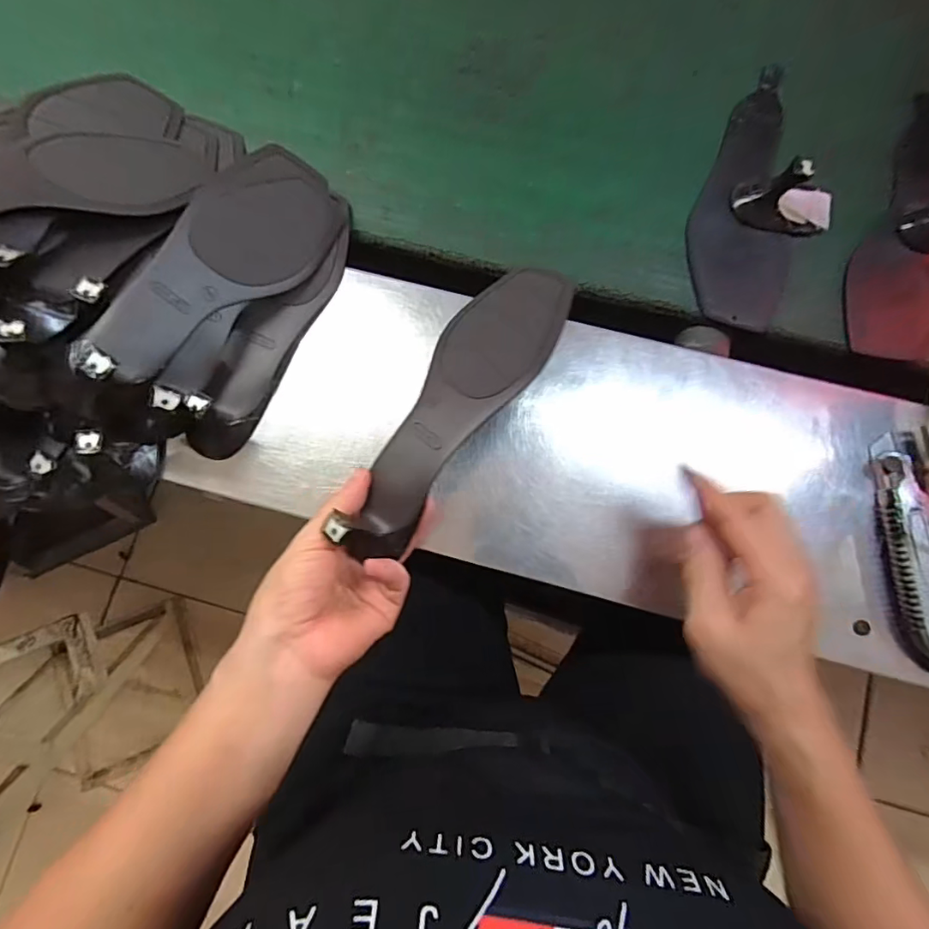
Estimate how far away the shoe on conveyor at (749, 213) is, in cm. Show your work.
Opposite edges: (782, 70), (692, 287)
Actual size: about 19.5 cm
Apparent size = sqrt((782 - 692)^2 + (287 - 70)^2) = 235 px
Focal length: about 540 px
Distance = focal length * actual size / apparent size = 540 * 19.5 / 235 = 44.8 cm
